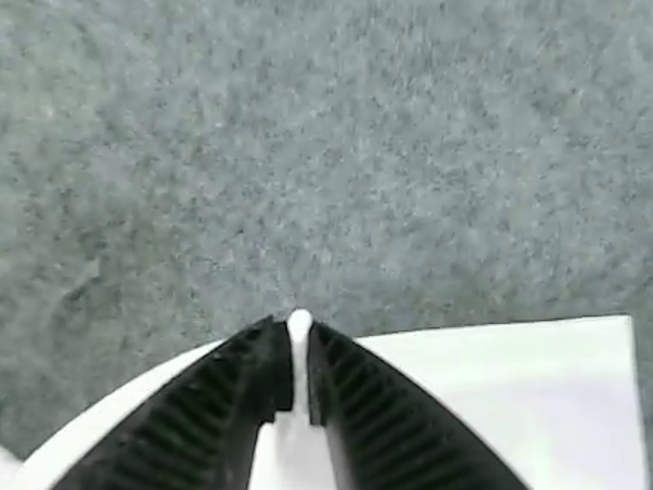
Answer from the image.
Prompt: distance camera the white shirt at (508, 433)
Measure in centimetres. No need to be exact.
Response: 19 cm.

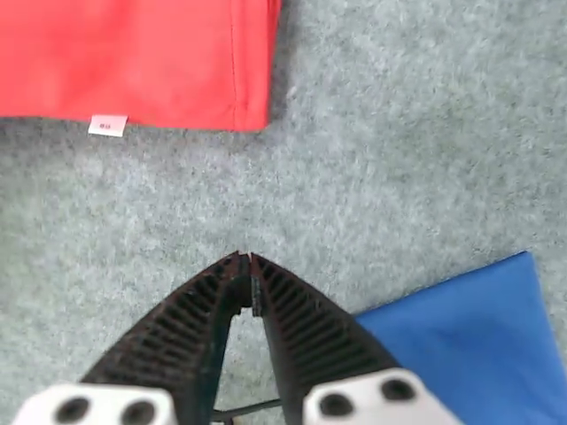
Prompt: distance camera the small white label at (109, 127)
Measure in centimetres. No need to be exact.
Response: 19 cm.

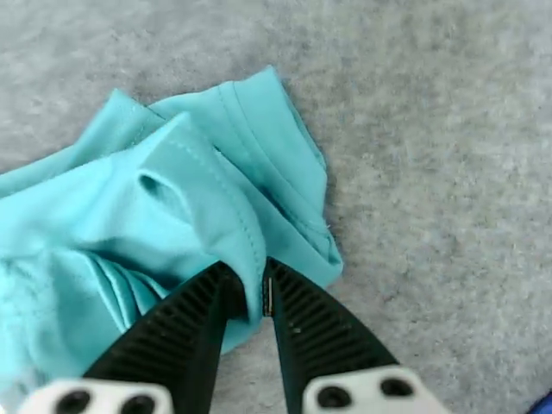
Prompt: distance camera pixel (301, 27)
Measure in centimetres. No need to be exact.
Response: 18 cm.

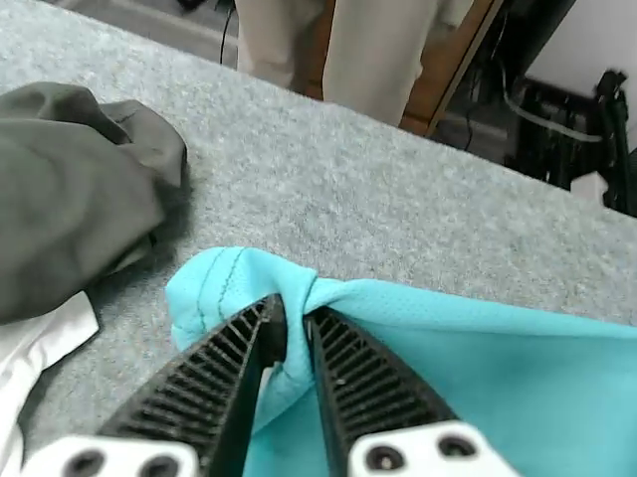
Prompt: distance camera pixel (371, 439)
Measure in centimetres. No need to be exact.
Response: 7 cm.

